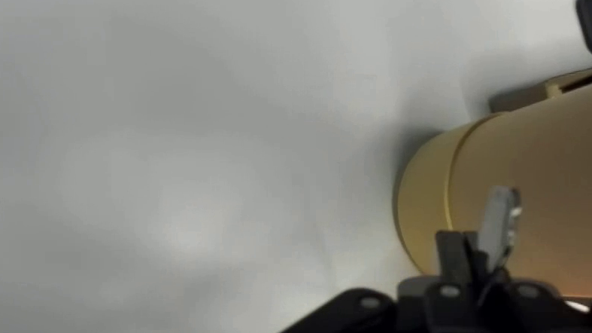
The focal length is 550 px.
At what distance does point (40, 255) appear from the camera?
229 mm

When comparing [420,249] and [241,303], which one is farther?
[420,249]

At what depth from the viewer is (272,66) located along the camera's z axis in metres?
0.281

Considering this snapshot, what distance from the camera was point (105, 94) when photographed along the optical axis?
0.249 metres

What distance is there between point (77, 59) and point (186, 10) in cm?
5.4

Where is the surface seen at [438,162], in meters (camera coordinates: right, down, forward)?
(0.070, -0.002, 0.264)

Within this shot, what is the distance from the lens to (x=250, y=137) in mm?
270

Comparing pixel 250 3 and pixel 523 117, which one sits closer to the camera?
pixel 523 117

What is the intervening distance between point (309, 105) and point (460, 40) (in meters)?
0.114

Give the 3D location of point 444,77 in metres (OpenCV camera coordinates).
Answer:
(0.088, -0.053, 0.324)

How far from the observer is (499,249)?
5.41 inches

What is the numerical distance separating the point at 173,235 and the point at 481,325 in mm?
171

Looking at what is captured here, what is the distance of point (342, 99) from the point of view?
11.57 inches

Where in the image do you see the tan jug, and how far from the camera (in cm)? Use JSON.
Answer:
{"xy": [585, 180], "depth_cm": 18.3}

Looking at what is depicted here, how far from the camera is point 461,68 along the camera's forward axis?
1.083ft

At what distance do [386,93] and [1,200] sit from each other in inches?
7.42

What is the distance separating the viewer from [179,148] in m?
0.257

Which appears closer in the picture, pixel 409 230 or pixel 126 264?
pixel 126 264
